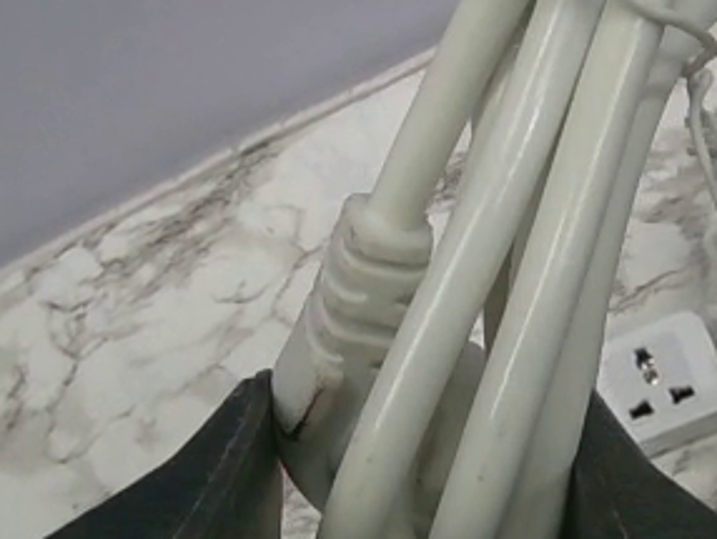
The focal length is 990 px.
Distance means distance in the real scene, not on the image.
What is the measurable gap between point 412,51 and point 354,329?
483 mm

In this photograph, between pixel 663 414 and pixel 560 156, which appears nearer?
pixel 560 156

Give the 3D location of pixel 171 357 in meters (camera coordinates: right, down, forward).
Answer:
(-0.103, 0.049, 0.567)

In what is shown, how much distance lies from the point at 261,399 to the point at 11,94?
1.430 feet

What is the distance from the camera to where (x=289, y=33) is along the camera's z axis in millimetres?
548

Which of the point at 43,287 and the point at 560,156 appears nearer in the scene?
the point at 560,156

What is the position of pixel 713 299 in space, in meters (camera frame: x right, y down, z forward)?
(0.165, 0.014, 0.442)

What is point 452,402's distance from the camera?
0.392 ft

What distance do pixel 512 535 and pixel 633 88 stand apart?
5.4cm

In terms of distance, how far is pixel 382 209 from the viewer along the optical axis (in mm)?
118

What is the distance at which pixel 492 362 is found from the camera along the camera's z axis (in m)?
0.110

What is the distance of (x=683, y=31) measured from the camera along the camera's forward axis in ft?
0.367

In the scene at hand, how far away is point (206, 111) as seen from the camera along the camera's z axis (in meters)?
0.585

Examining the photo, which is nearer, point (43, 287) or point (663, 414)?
point (663, 414)

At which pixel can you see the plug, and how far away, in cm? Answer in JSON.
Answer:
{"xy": [344, 307], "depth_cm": 12.2}

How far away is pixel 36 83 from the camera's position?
0.525m

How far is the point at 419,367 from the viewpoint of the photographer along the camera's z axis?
11.1 cm

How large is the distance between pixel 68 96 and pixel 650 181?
310 mm
